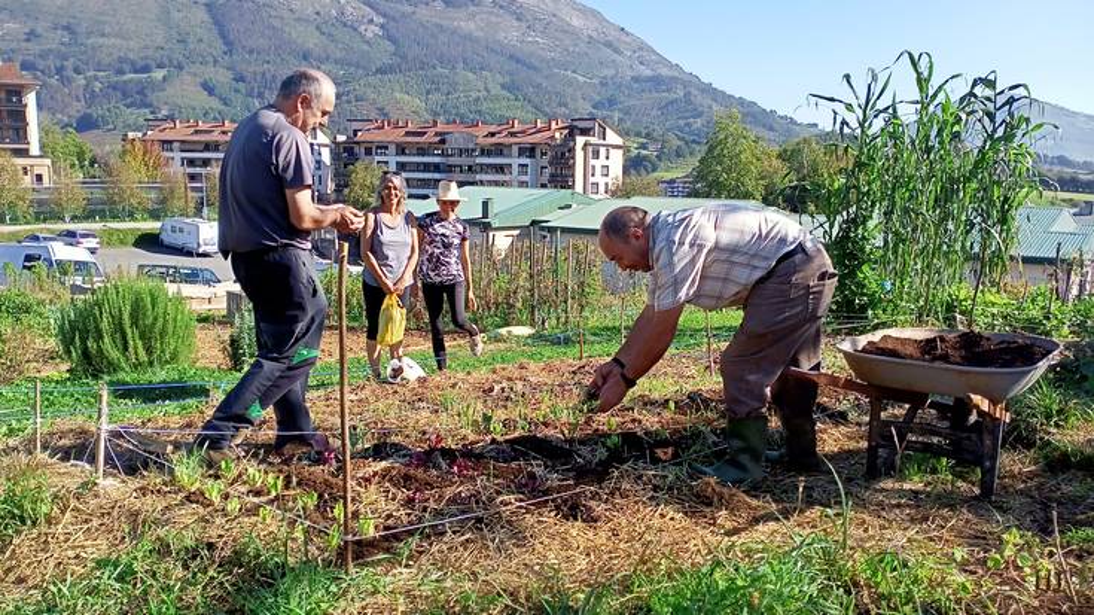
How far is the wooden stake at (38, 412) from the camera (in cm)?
364.0
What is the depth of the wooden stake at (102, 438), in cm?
347.9
